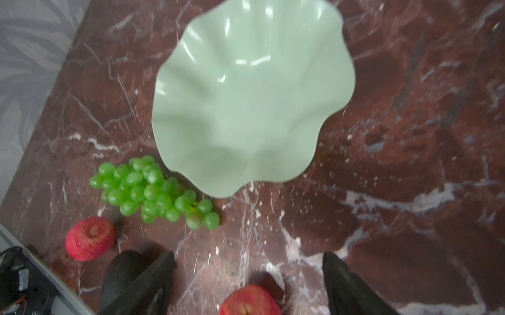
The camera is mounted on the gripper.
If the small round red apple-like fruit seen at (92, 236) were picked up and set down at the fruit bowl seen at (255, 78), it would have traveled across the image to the right.
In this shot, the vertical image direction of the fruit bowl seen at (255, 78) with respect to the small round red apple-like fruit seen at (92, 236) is up.
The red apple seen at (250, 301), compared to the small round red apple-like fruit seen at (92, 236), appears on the right side in the image.
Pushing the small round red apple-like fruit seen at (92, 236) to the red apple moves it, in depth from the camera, closer
